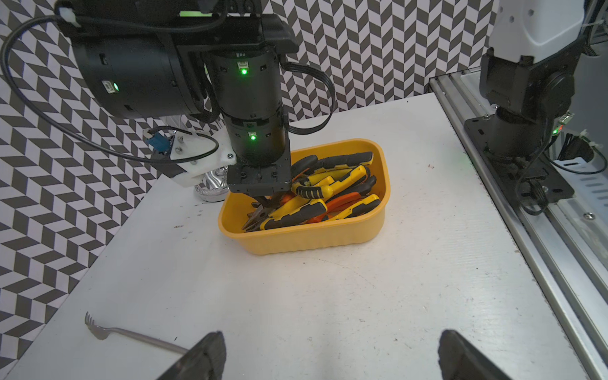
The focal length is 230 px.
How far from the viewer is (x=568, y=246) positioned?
229 millimetres

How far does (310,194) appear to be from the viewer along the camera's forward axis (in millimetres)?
298

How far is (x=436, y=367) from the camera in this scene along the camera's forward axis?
194 mm

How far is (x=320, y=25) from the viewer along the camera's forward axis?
52.9 centimetres

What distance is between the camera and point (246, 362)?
0.248 meters

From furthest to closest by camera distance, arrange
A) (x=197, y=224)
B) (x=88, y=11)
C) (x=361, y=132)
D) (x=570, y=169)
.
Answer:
(x=361, y=132)
(x=197, y=224)
(x=570, y=169)
(x=88, y=11)

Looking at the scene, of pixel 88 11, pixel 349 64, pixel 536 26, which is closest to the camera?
pixel 88 11

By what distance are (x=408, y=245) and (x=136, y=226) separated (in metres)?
0.529

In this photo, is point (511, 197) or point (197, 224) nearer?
point (511, 197)

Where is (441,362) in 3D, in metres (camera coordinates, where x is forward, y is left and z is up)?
(0.076, -0.050, -0.060)

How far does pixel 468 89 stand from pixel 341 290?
47.2 centimetres

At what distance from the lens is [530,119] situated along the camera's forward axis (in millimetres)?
254

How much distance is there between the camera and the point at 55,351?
0.346 meters

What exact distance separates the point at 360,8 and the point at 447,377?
0.603 m

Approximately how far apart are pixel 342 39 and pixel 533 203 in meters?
0.475

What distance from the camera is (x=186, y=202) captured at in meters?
0.500

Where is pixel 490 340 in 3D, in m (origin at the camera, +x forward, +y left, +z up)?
(0.195, -0.177, -0.135)

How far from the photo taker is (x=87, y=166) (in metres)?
0.495

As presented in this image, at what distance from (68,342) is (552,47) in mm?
691

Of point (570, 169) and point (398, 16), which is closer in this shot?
point (570, 169)

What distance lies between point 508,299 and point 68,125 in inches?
29.26

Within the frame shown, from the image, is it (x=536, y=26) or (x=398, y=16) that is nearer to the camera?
(x=536, y=26)

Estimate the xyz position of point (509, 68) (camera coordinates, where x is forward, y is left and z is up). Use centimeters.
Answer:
(24.4, -22.6, 12.6)
